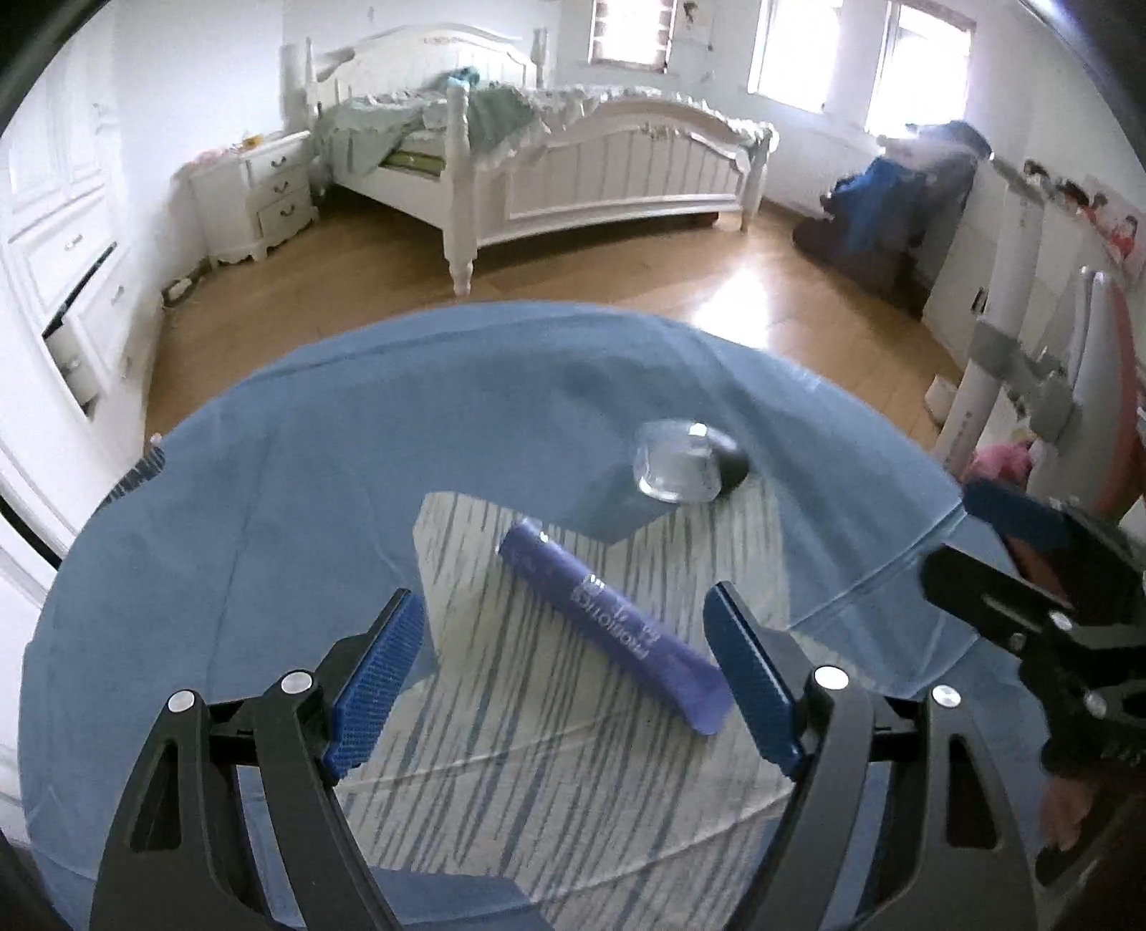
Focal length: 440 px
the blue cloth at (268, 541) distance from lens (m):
0.14
